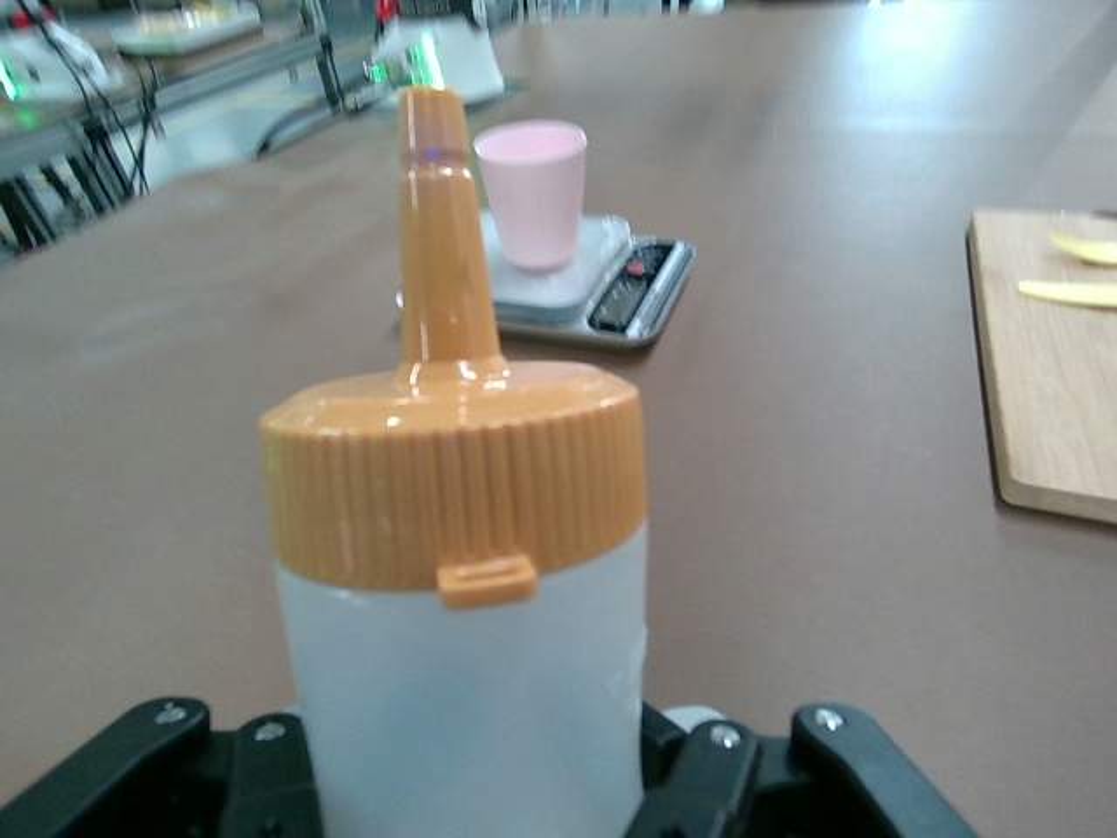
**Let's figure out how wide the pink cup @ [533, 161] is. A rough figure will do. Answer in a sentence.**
The pink cup @ [533, 161] is approximately 7 cm in width.

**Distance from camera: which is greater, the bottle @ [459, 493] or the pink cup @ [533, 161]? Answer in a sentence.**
Between the bottle @ [459, 493] and the pink cup @ [533, 161], the one lying at greater depth is the pink cup.

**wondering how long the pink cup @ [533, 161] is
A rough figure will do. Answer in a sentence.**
Along its longest axis, the pink cup @ [533, 161] measures 10 cm.

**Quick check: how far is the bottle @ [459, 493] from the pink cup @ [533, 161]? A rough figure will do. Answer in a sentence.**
As the crow flies, the bottle @ [459, 493] to the pink cup @ [533, 161] is 40 cm.

